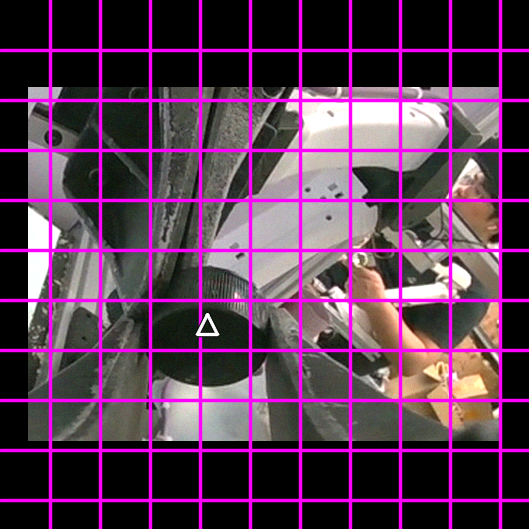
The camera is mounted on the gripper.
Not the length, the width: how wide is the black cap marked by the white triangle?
Just about 2.7 centimetres.
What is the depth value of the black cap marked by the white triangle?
It's about 12.6 centimetres away.
